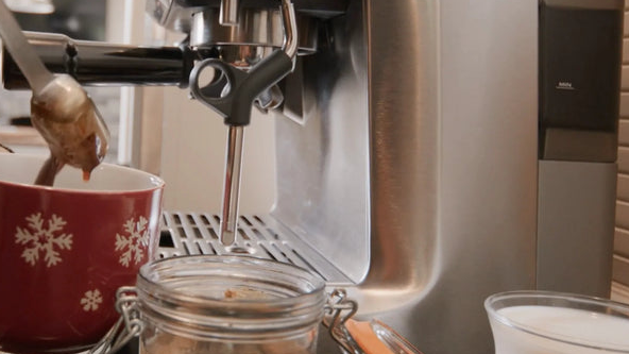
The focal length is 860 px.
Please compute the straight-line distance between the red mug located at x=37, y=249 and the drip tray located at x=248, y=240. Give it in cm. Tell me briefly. I'd say 24.5 cm.
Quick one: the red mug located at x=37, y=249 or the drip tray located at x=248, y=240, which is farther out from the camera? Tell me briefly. The drip tray is deeper.
